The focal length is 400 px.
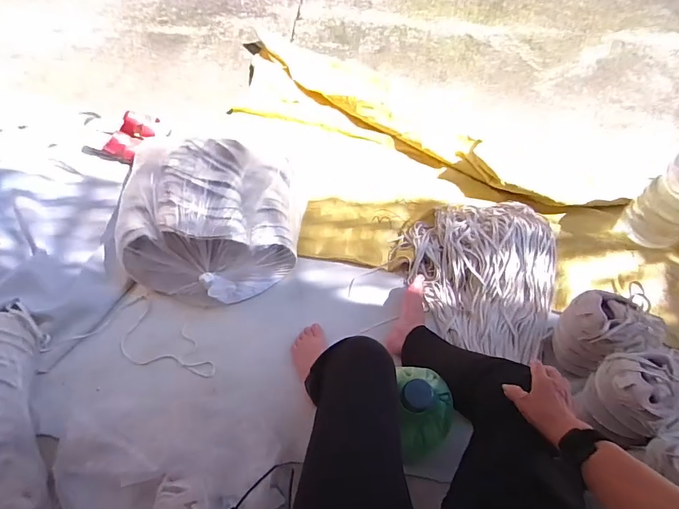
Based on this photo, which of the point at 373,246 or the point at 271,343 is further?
the point at 373,246

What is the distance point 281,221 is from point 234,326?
0.29m

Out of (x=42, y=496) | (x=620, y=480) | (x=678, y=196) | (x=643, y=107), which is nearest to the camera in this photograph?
(x=620, y=480)

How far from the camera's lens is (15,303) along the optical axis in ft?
3.26

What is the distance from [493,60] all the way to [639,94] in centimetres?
60.4

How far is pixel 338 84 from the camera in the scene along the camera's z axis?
1479 millimetres

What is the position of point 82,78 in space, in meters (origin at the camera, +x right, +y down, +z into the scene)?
(-0.933, -0.632, 1.577)

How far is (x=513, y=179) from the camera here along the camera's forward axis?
1394 mm

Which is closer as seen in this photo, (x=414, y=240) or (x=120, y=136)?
(x=414, y=240)

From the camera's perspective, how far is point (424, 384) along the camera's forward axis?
0.59 meters

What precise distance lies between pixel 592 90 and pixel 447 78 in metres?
0.62

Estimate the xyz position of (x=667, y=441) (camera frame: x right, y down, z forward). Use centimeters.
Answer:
(53.1, 30.3, 59.2)

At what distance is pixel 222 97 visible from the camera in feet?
4.99

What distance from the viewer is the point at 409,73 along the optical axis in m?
1.62

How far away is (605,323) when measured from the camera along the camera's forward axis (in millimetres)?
749

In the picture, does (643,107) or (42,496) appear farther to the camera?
(643,107)

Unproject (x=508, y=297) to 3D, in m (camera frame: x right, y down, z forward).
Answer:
(0.432, 0.113, 0.989)

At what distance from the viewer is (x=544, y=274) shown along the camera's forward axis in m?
1.04

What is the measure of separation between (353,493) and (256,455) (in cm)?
38.5

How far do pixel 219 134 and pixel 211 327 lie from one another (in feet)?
2.25

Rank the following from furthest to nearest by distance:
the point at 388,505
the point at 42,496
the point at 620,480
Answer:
1. the point at 42,496
2. the point at 388,505
3. the point at 620,480

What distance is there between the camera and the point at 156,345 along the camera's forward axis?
39.50 inches

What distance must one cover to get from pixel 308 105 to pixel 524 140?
2.624 ft
